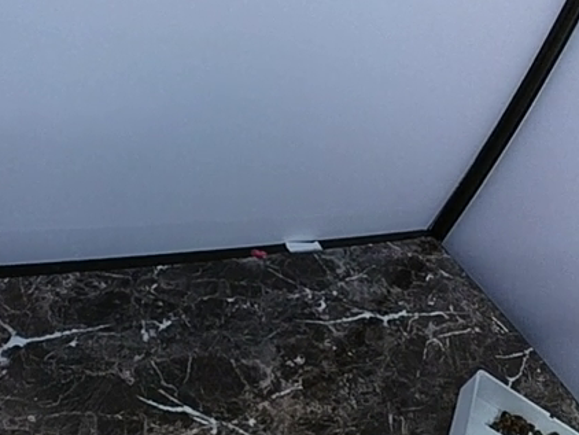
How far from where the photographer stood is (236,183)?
0.59m

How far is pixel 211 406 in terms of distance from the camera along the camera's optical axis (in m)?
0.43

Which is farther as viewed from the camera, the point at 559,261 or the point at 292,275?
the point at 559,261

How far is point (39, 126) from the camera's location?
404 millimetres

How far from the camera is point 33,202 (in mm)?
451

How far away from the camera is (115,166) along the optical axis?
483mm

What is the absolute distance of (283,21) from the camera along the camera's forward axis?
1.550 ft

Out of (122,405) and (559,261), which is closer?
(122,405)

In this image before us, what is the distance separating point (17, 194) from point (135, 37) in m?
0.20

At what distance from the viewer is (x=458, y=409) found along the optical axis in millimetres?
540

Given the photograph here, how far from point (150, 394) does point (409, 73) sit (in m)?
0.52

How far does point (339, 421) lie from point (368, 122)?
39.7 centimetres

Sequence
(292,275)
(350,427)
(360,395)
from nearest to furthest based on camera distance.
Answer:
(350,427)
(360,395)
(292,275)

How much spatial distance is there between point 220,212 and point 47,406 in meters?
0.33

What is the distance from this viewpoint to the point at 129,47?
404 mm

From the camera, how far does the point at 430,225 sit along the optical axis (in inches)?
38.09

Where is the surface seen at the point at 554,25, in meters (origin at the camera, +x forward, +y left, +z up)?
(0.718, -0.487, 0.347)

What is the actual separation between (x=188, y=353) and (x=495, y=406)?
418 millimetres

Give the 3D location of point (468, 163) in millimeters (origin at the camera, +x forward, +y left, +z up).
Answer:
(879, -352, 104)

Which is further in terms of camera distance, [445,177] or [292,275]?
[445,177]

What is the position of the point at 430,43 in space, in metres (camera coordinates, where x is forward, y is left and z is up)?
(0.604, -0.196, 0.240)

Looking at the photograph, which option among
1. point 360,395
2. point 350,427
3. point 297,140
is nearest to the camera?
point 350,427

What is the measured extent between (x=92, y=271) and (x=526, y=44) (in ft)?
2.52
